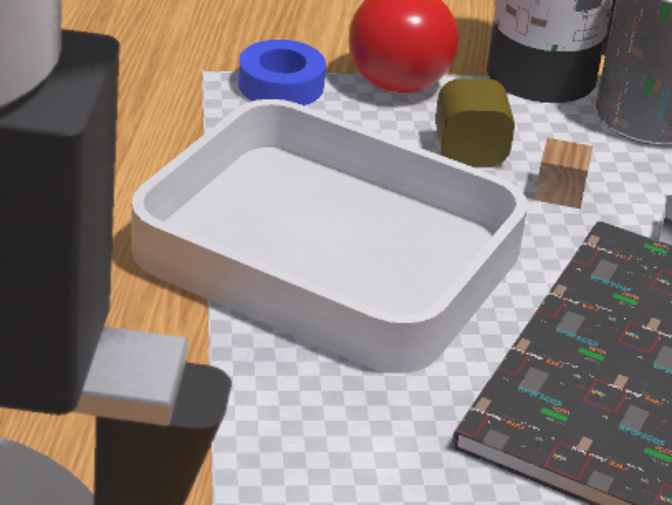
(1) Find the distance between the block at pixel (563, 173) and the camera. (Unit: cm) Just the number.
Solution: 97.4
(2) What's the distance to the can at pixel (666, 45) from the camera position (cm)? Just the number.
Solution: 100.2
(3) Which one's nearer, the spot at pixel (326, 437) or the spot at pixel (571, 120)?
Solution: spot at pixel (326, 437)
(4) Work out how far the spot at pixel (444, 345) is from the camera's viewpoint. (Unit: cm) Just the number.
Solution: 86.7
(5) Camera-to-spot at pixel (530, 98) range (cm)? Just the number.
Solution: 108.3
(6) Give the range difference of the spot at pixel (124, 143) relative to the spot at pixel (573, 492). (Unit: cm) Just the number.
Solution: 21.8
(7) How much distance separates the camera from the spot at pixel (341, 322) (cm)? Just the number.
Solution: 84.9
(8) Estimate how far the block at pixel (563, 173) lies from the spot at pixel (326, 437) in the physical scene. (Unit: cm) Just the number.
Solution: 25.8
